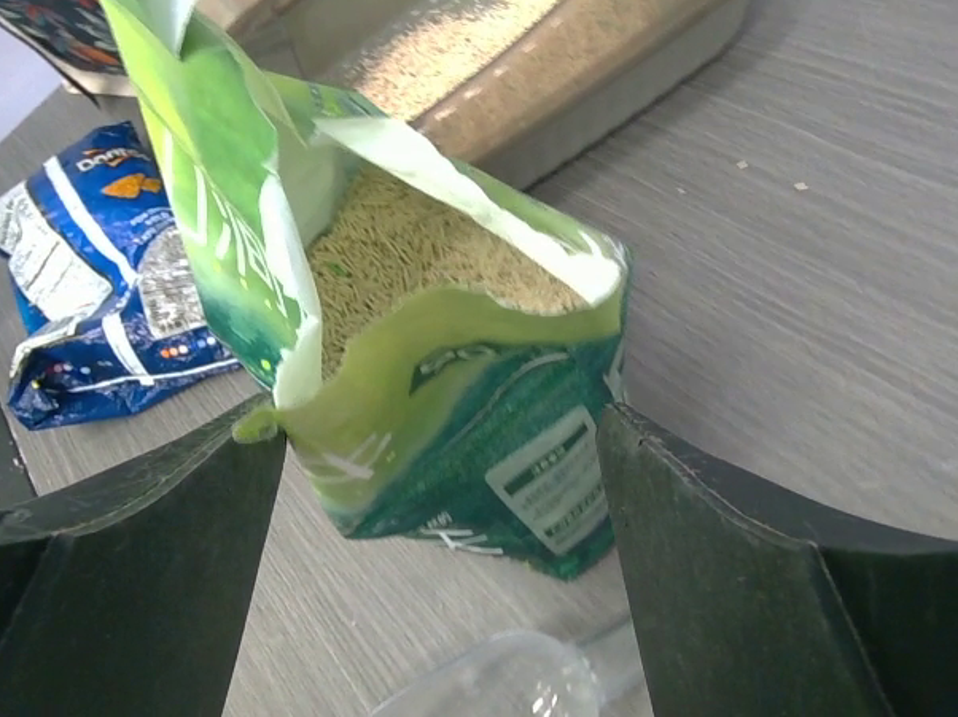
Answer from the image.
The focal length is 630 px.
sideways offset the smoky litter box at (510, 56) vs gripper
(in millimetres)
Right by 32 millimetres
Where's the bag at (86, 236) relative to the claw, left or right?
Left
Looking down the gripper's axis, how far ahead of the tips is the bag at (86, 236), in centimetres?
28.0 centimetres
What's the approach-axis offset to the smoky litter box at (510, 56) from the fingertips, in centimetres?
23.7 centimetres
